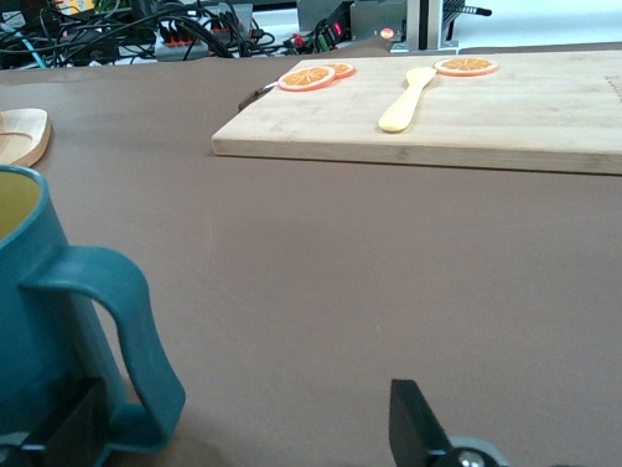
Distance and direction, both horizontal and vertical, from the gripper's aim to the cutting board at x=579, y=112? In centimeters, please. Positive means right and up.

[+22.9, +12.8]

What's the depth to the cutting board at x=579, y=112? In centimeters, please.

34.7

